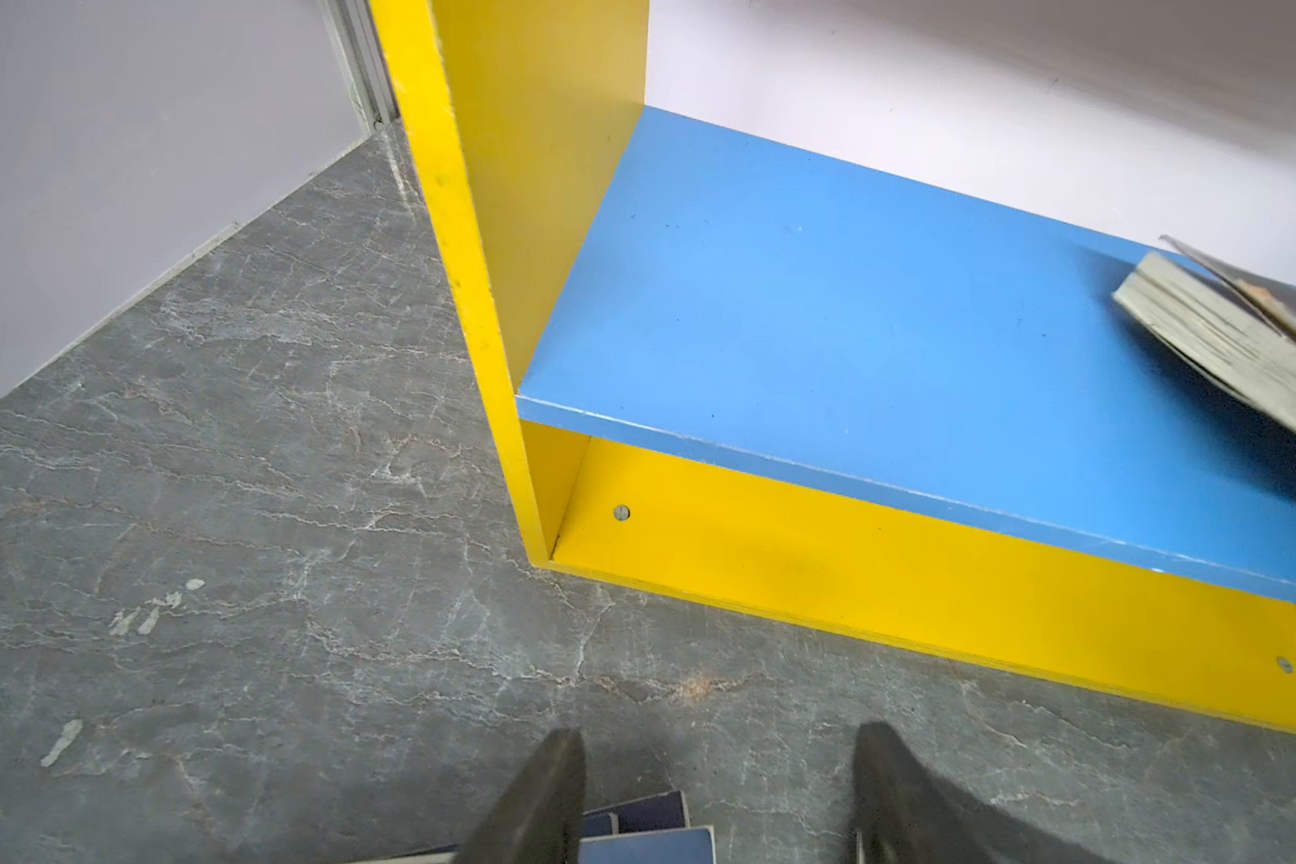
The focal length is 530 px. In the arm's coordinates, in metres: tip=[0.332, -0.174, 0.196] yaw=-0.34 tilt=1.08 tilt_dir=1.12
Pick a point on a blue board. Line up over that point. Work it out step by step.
Blue board: at (816, 322)
Spot straight below the gripper: (625, 817)
Offset right in the picture ≈ 0.056 m
Offset up in the picture ≈ 0.159 m
Picture right, in the arm's axes = (cos(yaw), sin(yaw)) = (cos(-0.34), sin(-0.34)) = (0.943, -0.333)
Picture up, in the arm's axes = (-sin(yaw), cos(yaw)) = (0.333, 0.943)
Move = offset right × picture right + offset up × picture up = 0.056 × (0.943, -0.333) + 0.159 × (0.333, 0.943) = (0.106, 0.131) m
New position = tip + move = (0.332, -0.174) + (0.106, 0.131) = (0.438, -0.043) m
Length of the move = √(0.106² + 0.131²) = 0.169 m
Lined up before moving (within 0.02 m)? 0.169 ≥ 0.02, so no
